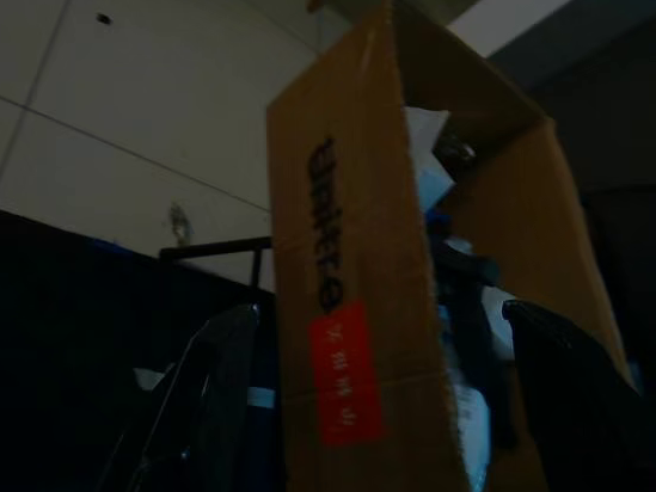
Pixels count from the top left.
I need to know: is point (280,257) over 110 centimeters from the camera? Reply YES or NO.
NO.
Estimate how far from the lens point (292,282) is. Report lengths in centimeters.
About 43.3 centimeters.
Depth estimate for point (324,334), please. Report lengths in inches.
Close to 15.1 inches.
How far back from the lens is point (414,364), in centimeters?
It's 30.7 centimeters away.
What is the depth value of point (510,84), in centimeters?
Roughly 54.0 centimeters from the viewpoint.
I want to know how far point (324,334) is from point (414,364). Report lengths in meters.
Looks like 0.096 meters.
